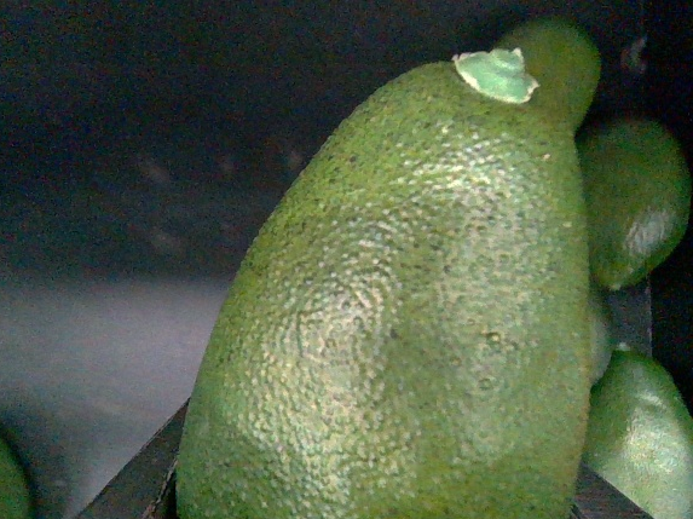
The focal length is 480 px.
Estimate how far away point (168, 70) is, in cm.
28.2
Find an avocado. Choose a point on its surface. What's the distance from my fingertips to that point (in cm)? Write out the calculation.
Where the fingertips would meet: pixel (344, 404), depth ≈ 10.0 cm
Avocado: pixel (403, 352), depth ≈ 5.6 cm
Forward = object depth − fingertip depth = 5.6 − 10.0 = -4.4 cm
Right of the fingertips ≈ 0.3 cm
Down from the fingertips ≈ -1.6 cm
Straight-line distance = √(forward² + right² + down²) = √((-4.4)² + 0.3² + (-1.6)²) = 4.7 cm
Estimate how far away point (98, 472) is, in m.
0.27
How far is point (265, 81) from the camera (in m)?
0.28
